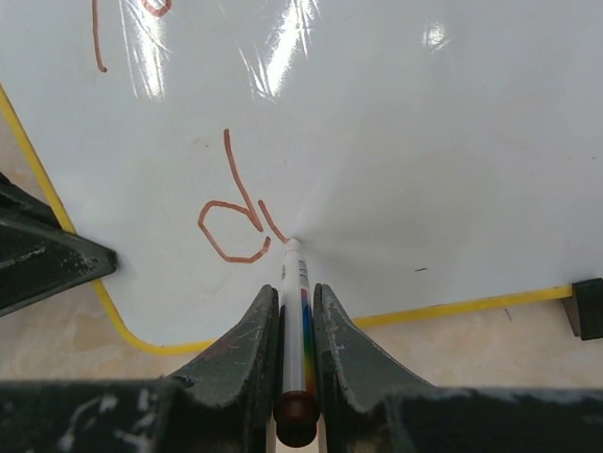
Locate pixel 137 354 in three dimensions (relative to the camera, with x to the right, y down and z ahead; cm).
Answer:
(-10.9, 8.5, 30.2)

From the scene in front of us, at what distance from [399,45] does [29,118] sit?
0.561ft

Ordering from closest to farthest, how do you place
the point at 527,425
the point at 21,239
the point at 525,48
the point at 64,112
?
the point at 527,425 < the point at 525,48 < the point at 64,112 < the point at 21,239

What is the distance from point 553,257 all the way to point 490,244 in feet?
0.09

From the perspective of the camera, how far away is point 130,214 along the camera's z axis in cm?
22.7

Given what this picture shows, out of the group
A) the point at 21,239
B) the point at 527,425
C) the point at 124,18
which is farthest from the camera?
the point at 21,239

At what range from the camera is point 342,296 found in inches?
8.86

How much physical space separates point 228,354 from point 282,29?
0.14 m

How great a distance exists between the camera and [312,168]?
20.0 centimetres

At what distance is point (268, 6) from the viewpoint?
0.17m

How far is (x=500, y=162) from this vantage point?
184mm

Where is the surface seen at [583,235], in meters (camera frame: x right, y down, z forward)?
(0.122, 0.004, 0.190)

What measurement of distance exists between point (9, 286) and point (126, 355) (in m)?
0.09

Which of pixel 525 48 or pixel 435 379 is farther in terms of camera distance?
pixel 435 379

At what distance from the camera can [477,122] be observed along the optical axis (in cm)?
17.8

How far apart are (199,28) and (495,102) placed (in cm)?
12.1

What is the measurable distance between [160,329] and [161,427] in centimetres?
23.4

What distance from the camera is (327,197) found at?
20.4cm

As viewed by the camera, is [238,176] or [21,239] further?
[21,239]

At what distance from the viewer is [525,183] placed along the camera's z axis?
0.18 metres

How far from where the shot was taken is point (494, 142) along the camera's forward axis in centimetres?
18.1

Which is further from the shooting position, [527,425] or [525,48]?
[525,48]

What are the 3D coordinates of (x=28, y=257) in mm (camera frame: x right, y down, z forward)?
(-141, 16, 235)
